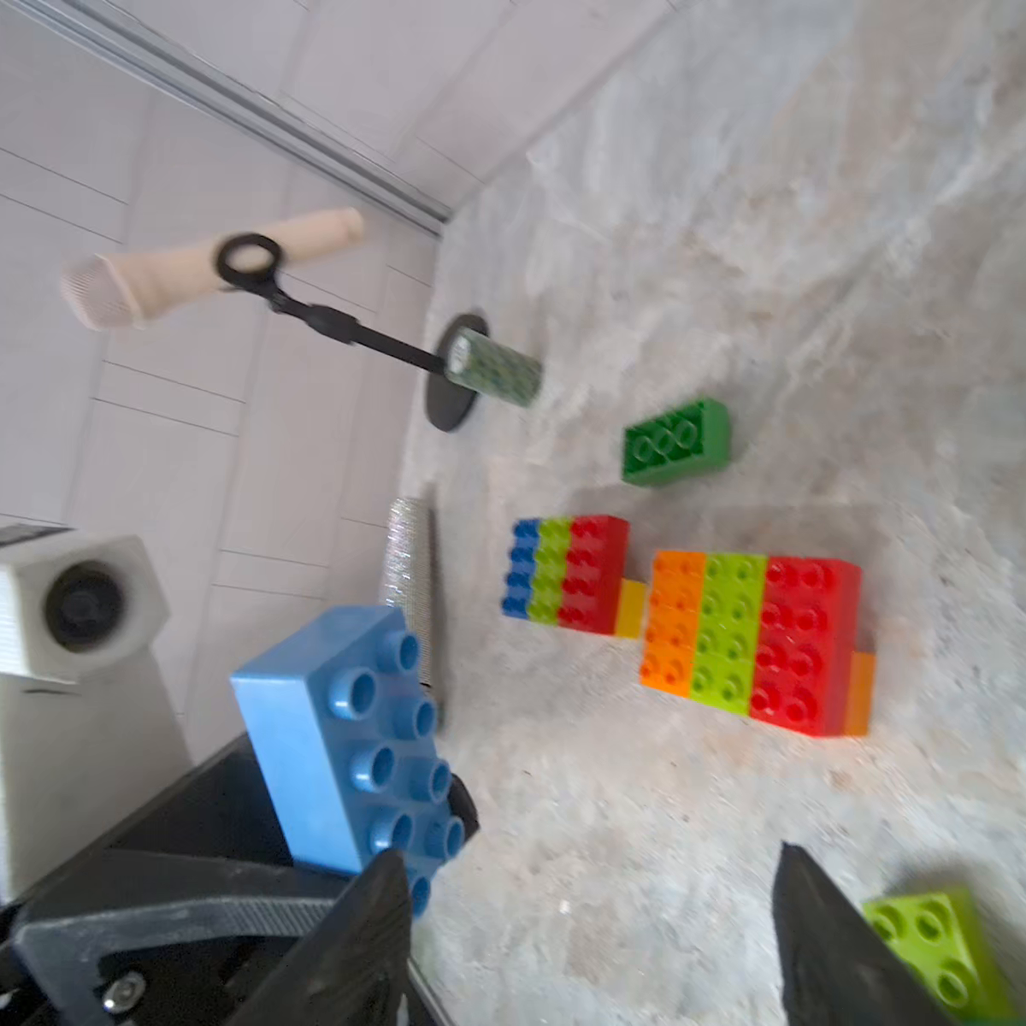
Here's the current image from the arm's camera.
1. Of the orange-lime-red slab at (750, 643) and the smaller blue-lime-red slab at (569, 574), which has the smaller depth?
The orange-lime-red slab.
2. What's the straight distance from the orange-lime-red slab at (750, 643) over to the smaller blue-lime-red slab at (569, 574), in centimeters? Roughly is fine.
14 centimeters.
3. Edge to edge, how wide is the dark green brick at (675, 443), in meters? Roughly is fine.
0.04 meters.
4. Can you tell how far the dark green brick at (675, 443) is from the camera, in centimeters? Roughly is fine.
33 centimeters.
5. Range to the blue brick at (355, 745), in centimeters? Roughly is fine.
13 centimeters.
